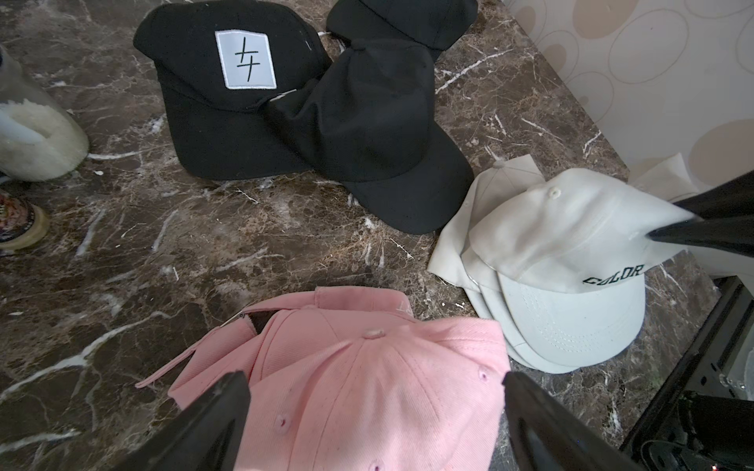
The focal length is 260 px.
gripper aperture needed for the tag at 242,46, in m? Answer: I'd put it at 0.049 metres.
